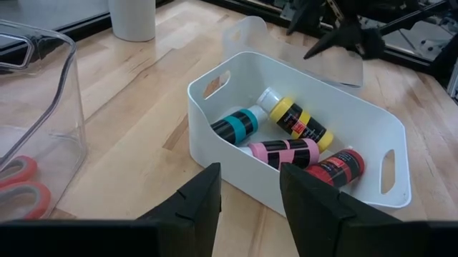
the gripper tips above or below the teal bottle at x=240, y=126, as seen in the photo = Below.
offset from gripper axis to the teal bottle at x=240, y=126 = 0.1 centimetres left, then 2.7 centimetres down.
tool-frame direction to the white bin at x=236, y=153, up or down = Down.
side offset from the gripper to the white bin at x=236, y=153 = 0.6 centimetres left.
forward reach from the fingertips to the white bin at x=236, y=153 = 8.2 centimetres.
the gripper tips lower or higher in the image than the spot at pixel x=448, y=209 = Higher.
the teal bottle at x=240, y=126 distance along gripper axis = 14.2 centimetres.
